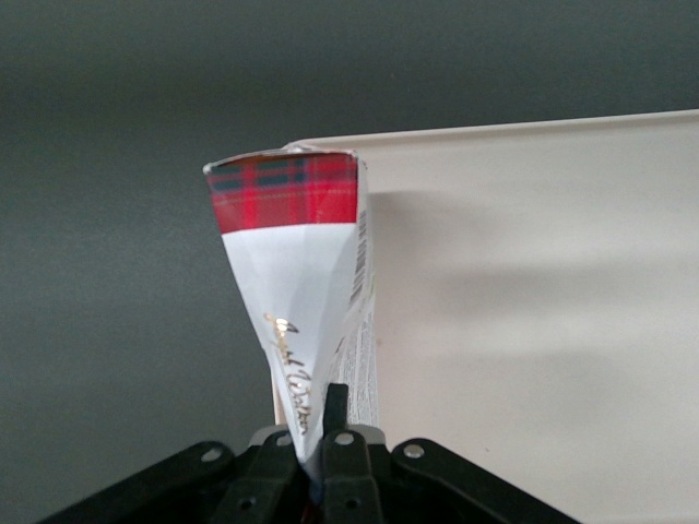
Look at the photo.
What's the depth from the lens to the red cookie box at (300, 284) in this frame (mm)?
110 mm

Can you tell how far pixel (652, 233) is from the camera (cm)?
26.4 cm

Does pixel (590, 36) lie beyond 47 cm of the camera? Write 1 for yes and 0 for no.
0

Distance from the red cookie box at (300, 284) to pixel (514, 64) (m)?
0.229 m

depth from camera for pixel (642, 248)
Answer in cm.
26.5 cm

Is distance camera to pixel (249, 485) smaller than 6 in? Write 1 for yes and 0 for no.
1

